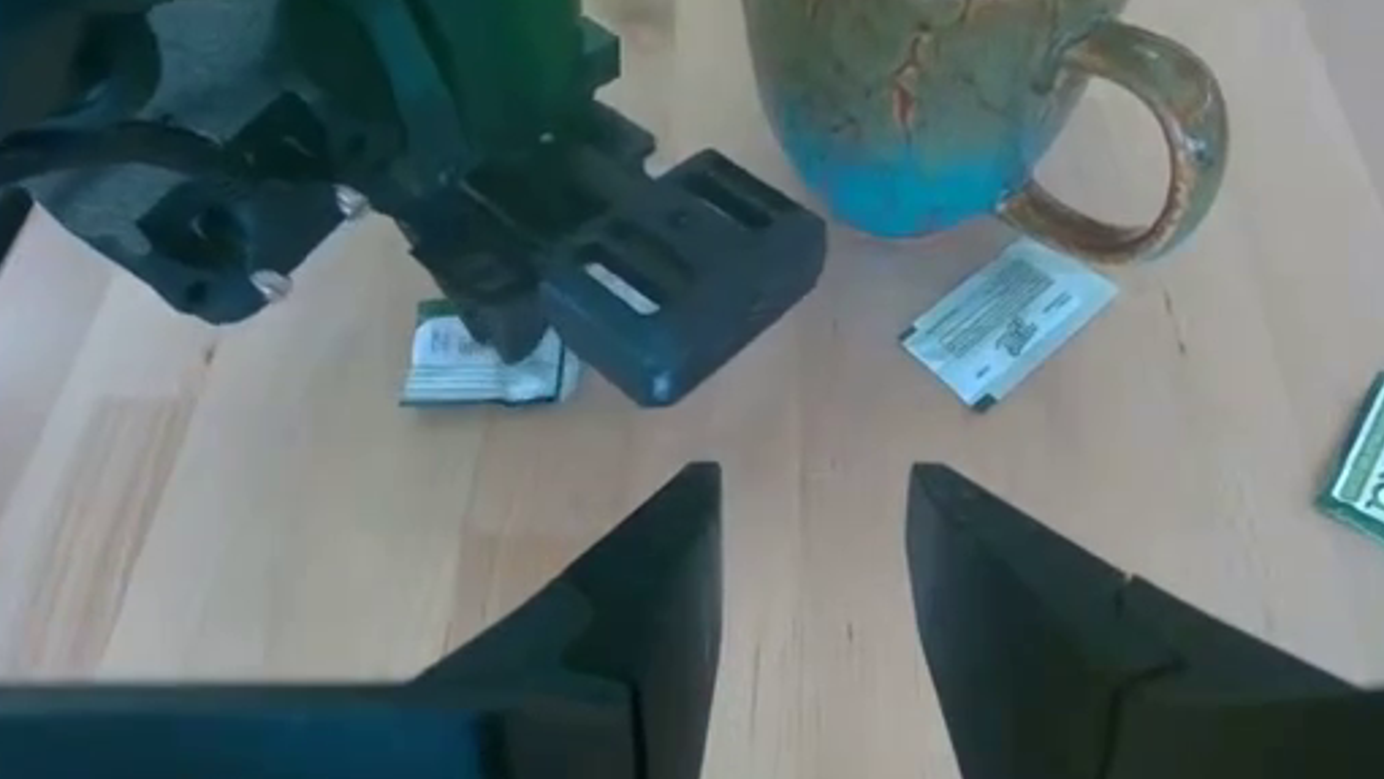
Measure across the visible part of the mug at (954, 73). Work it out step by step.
True span ≈ 10.8 cm
Edge pixels: (758, 73), (1211, 73)
Span in the image = 1211 − 758 = 453 px
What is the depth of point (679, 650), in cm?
7.1
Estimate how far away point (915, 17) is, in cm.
18.8
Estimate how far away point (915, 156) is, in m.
0.227
